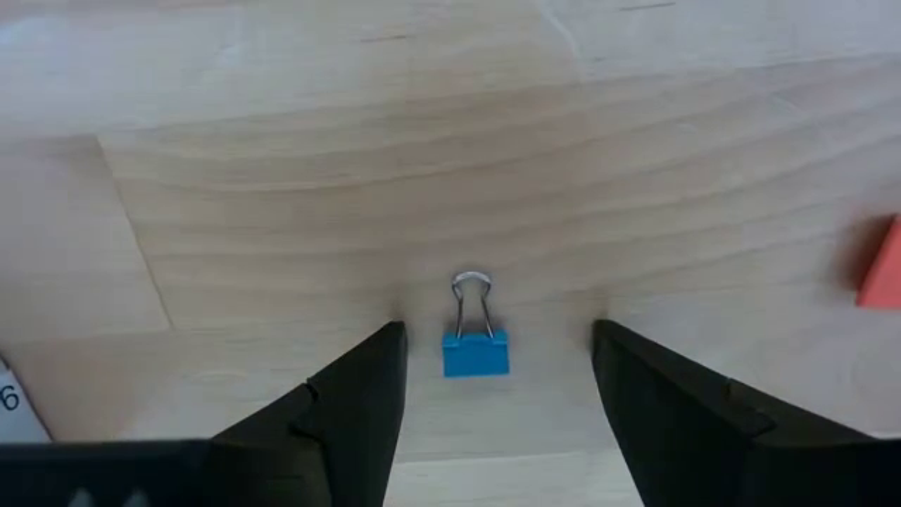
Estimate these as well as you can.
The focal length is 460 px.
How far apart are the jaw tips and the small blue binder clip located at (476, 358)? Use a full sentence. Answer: The gap between the jaw tips and the small blue binder clip located at (476, 358) is about 0.5 inches.
